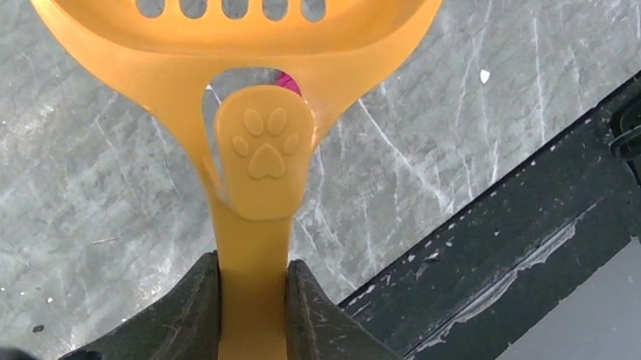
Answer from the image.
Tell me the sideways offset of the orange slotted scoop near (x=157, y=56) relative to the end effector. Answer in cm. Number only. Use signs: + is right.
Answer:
-2.3
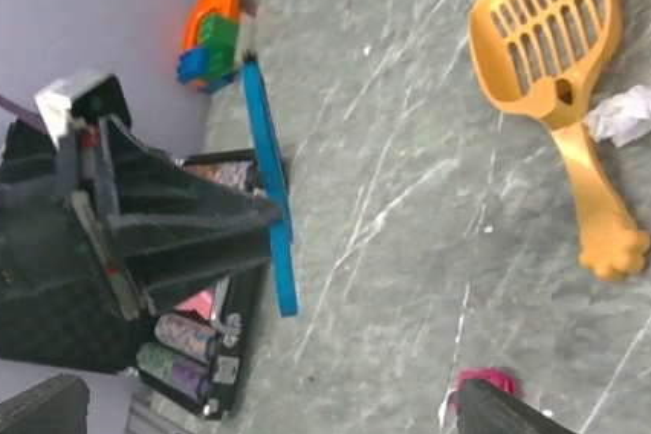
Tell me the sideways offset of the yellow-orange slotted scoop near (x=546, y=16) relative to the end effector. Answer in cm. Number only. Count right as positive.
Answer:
18.4
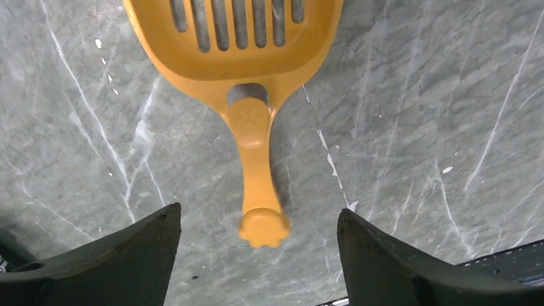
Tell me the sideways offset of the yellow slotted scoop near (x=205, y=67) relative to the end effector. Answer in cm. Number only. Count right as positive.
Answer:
-3.3
